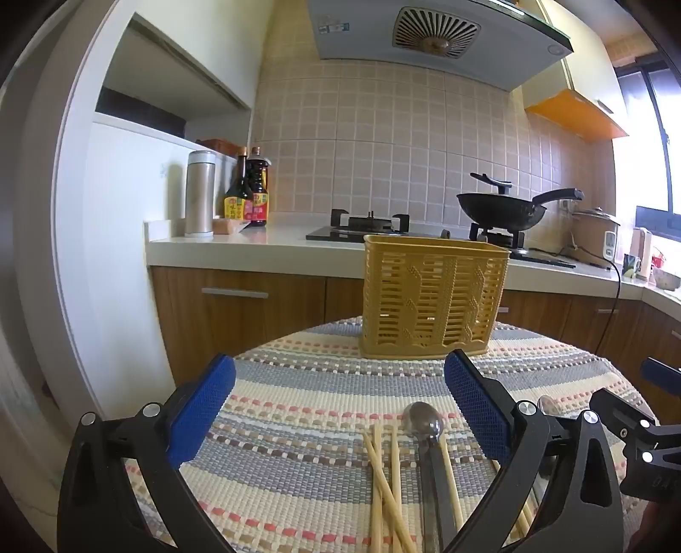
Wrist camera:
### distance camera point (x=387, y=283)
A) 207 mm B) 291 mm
B) 291 mm

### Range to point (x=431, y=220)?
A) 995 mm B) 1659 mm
A) 995 mm

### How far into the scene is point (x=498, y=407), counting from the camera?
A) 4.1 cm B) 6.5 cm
B) 6.5 cm

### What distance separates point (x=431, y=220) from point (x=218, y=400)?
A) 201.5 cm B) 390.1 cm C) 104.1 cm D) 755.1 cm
C) 104.1 cm

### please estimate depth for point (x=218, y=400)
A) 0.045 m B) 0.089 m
B) 0.089 m

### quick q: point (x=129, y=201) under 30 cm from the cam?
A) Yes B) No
B) No

